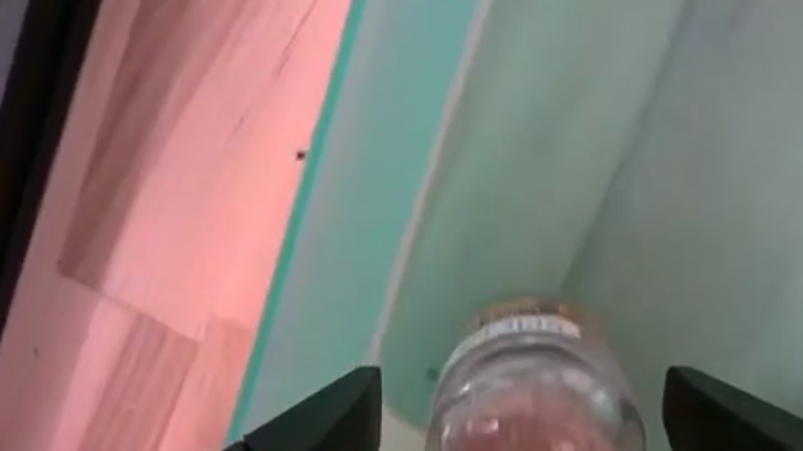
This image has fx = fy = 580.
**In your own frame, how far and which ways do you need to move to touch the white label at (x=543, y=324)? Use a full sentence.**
The move that takes the tool tip to the white label at (x=543, y=324), in its own frame, is 0.4 cm to the right, 0.8 cm up and 1.1 cm forward.

